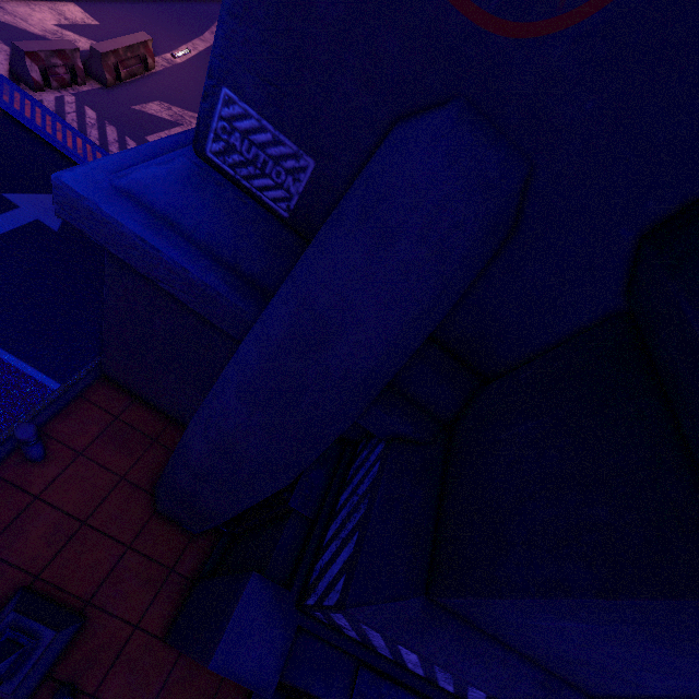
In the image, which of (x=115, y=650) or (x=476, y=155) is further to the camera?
(x=115, y=650)

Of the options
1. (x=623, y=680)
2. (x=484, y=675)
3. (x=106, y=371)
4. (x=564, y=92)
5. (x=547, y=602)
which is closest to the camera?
(x=547, y=602)

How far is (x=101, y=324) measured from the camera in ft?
21.5

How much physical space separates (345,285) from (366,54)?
4.97 ft

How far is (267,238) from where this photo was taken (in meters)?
3.36

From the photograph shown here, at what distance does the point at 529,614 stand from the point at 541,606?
204 millimetres

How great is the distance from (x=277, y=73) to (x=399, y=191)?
128 cm

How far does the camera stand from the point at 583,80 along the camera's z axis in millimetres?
2061

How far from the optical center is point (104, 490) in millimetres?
5211

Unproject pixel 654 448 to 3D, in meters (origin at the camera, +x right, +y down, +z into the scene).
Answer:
(1.70, 0.55, 1.95)

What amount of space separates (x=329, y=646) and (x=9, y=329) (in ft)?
22.1

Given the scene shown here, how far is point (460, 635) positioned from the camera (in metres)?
2.77

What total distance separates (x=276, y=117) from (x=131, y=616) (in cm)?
622

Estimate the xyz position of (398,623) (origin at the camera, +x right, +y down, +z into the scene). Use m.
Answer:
(0.38, 2.14, 2.73)

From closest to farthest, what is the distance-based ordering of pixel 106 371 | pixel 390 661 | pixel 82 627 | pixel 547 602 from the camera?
pixel 547 602 < pixel 390 661 < pixel 82 627 < pixel 106 371

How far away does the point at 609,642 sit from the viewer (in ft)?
6.70

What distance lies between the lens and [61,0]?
10773mm

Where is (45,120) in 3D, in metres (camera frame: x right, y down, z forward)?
(-7.08, -5.32, 8.13)

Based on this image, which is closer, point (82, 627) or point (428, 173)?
point (428, 173)

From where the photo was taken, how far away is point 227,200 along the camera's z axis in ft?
10.7

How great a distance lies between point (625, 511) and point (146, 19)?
19.1 m

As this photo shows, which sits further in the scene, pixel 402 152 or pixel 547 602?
pixel 402 152

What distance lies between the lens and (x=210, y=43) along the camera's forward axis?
1436 centimetres
